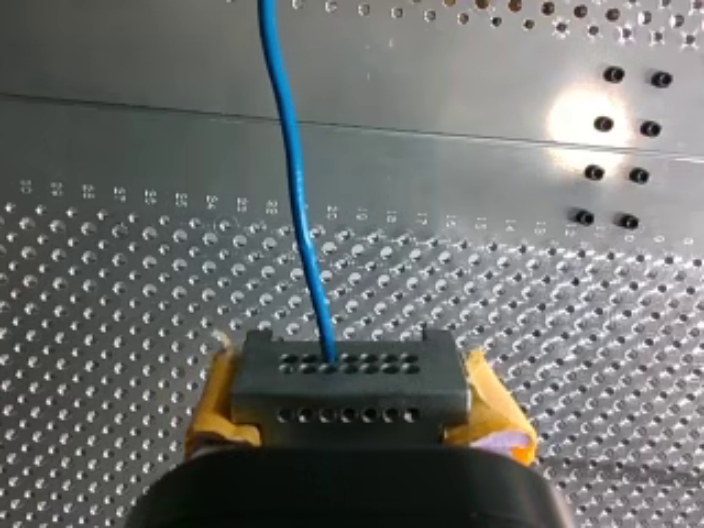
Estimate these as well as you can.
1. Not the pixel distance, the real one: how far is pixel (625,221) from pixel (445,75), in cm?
Looks like 15.3cm.
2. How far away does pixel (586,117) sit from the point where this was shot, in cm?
It's roughly 42.8cm from the lens.
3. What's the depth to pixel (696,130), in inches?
Somewhere near 17.0in.
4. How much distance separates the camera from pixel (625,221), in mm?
Maybe 443mm.
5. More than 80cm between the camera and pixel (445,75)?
no
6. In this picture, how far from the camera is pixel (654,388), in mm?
Its depth is about 483mm.
